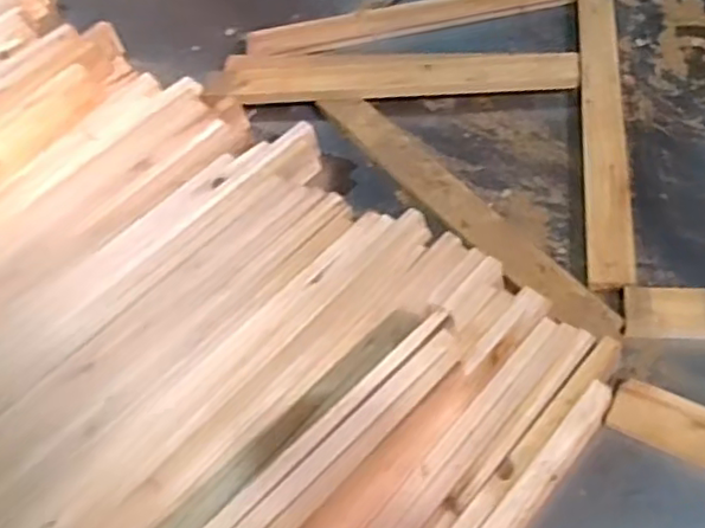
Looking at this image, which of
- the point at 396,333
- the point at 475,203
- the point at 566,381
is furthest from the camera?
the point at 475,203

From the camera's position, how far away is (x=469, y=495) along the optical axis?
59.7cm

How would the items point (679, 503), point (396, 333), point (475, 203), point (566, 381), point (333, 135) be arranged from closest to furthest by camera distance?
point (679, 503) < point (566, 381) < point (396, 333) < point (475, 203) < point (333, 135)

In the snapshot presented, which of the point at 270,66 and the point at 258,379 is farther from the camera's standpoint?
the point at 270,66

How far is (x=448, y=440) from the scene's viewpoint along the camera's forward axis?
621mm

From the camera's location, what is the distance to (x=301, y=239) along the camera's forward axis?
0.798m

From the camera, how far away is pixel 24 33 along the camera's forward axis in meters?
1.193

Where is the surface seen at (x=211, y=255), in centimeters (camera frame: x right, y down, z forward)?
(-14.9, -1.2, 81.6)

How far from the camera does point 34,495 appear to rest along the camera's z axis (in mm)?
706

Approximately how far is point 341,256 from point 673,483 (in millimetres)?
399

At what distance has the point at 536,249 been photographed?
0.752 metres

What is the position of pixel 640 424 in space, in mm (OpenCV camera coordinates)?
(266, 149, 622)

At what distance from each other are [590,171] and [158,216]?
1.691 feet

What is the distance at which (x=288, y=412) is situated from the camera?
692mm

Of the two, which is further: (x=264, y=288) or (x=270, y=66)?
(x=270, y=66)

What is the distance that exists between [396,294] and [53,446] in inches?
13.65

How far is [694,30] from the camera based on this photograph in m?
0.932

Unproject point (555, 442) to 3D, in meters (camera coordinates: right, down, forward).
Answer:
(0.178, 0.155, 0.600)

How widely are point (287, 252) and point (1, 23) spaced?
72.8cm

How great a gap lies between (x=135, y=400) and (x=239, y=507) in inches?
7.63

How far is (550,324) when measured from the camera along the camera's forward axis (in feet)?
2.202

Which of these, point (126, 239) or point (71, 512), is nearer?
point (71, 512)

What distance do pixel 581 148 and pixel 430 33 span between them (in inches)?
11.80
